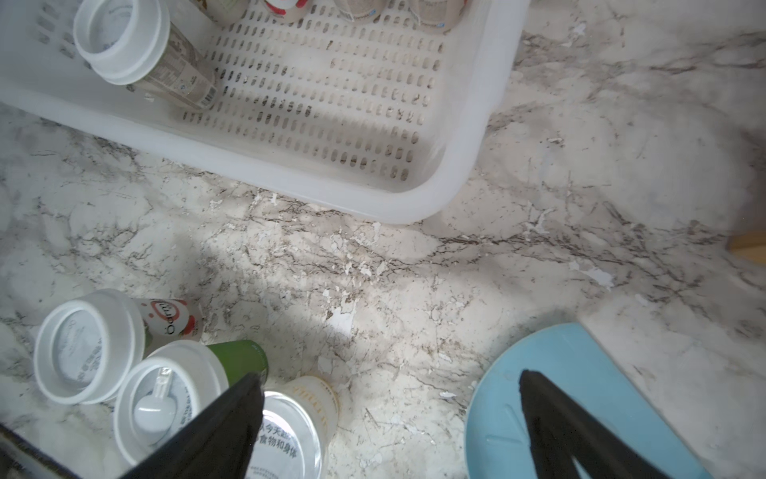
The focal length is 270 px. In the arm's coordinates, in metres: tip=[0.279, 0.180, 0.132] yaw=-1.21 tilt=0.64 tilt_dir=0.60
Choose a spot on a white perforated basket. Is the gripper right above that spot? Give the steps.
White perforated basket: at (347, 118)
Where the gripper would land: (413, 330)
Gap right in the image ≈ -0.058 m
Gap up in the image ≈ 0.174 m
Image right, in the arm's axes = (cos(yaw), sin(yaw)) = (cos(-1.21), sin(-1.21)) = (0.353, -0.936)
Image up, in the arm's axes = (-sin(yaw), cos(yaw)) = (0.936, 0.353)
Move = gap right × image right + gap up × image up = -0.058 × (0.353, -0.936) + 0.174 × (0.936, 0.353) = (0.142, 0.116) m
Target = tip + move = (0.279, 0.180) + (0.142, 0.116) = (0.421, 0.296) m
Length of the move = √(0.142² + 0.116²) = 0.183 m
Lined up (within 0.02 m)? 0.183 ≥ 0.02, so no
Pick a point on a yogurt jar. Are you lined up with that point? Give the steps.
Yogurt jar: at (97, 335)
Where the gripper would land: (413, 330)
Gap right in the image ≈ -0.213 m
Gap up in the image ≈ 0.000 m
Image right, in the arm's axes = (cos(yaw), sin(yaw)) = (cos(-1.21), sin(-1.21)) = (0.353, -0.936)
Image up, in the arm's axes = (-sin(yaw), cos(yaw)) = (0.936, 0.353)
Move = gap right × image right + gap up × image up = -0.213 × (0.353, -0.936) + 0.000 × (0.936, 0.353) = (-0.075, 0.199) m
Target = tip + move = (0.279, 0.180) + (-0.075, 0.199) = (0.204, 0.379) m
Length of the move = √((-0.075)² + 0.199²) = 0.213 m
Lined up (within 0.02 m)? 0.213 ≥ 0.02, so no
